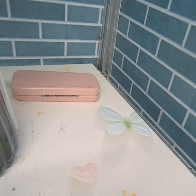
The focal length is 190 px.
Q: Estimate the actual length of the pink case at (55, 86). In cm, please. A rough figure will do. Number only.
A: 17
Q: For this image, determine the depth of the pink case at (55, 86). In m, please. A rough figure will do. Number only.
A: 0.38
